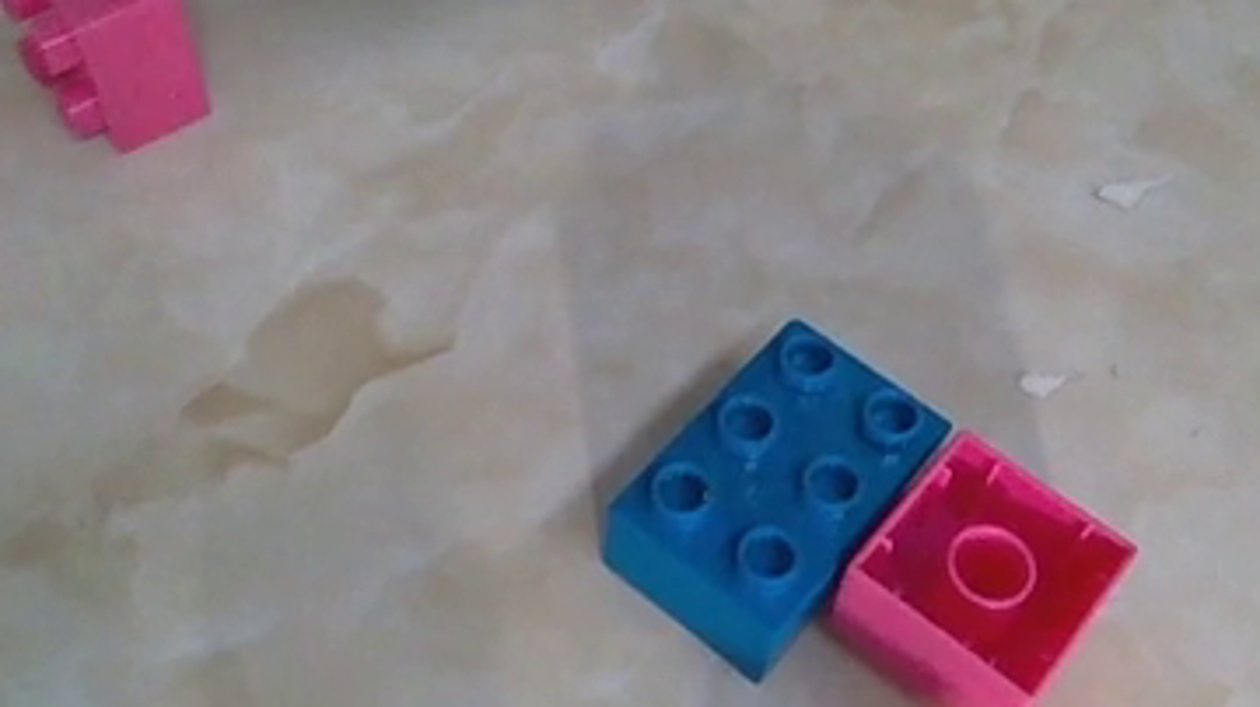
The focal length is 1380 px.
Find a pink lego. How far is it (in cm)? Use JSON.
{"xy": [985, 572], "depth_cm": 20.2}
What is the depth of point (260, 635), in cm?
20.9
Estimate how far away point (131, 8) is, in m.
0.237
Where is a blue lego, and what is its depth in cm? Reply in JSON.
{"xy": [736, 533], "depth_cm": 20.3}
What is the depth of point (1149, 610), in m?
0.223
